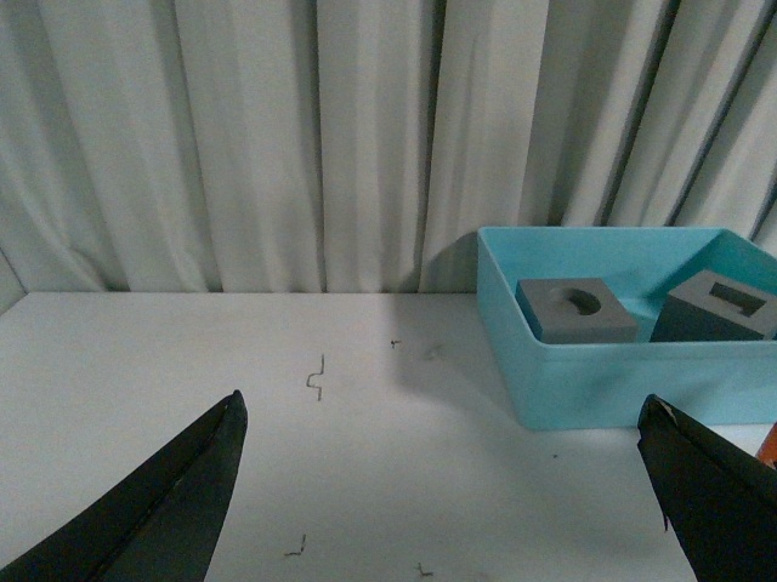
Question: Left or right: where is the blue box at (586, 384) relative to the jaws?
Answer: right

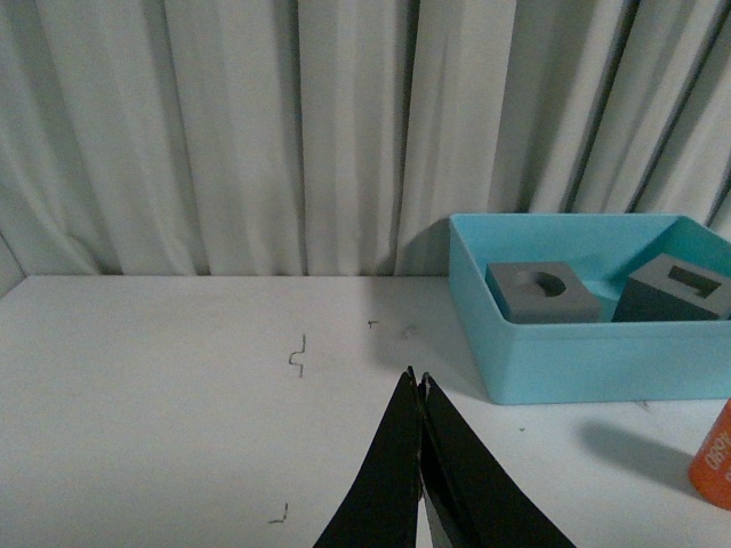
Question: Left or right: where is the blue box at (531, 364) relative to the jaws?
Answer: right

